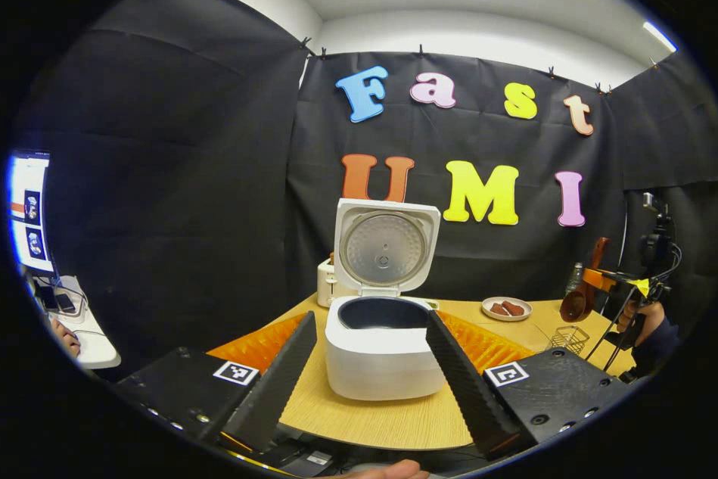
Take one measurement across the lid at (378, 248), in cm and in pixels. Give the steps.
Actual span: about 21.8 cm
Opposite edges: (335, 245), (433, 252)
Span in the image = sqrt((433 - 335)^2 + (252 - 245)^2) = 98 px
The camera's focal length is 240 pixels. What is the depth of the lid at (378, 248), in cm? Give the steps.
Depth = focal length * actual span / span in the image = 240 * 21.8 / 98 = 53.4 cm
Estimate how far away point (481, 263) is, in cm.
96.0
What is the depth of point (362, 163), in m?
1.05
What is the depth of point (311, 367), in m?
0.38
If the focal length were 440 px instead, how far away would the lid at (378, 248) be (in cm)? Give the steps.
Depth = focal length * actual span / span in the image = 440 * 21.8 / 98 = 97.9 cm
